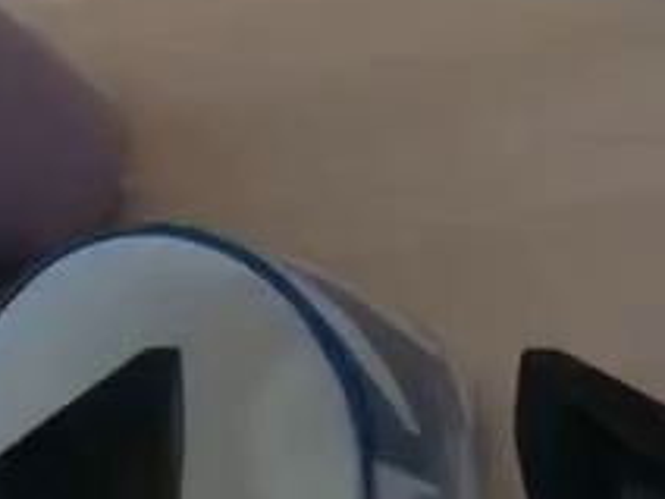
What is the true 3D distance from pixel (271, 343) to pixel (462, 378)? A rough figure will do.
~11 centimeters

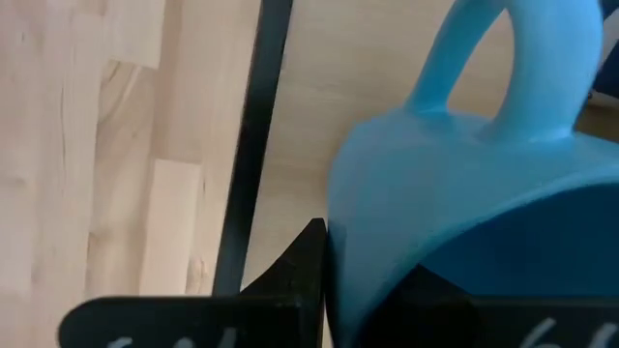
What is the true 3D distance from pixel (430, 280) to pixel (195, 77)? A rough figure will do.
~28 centimeters

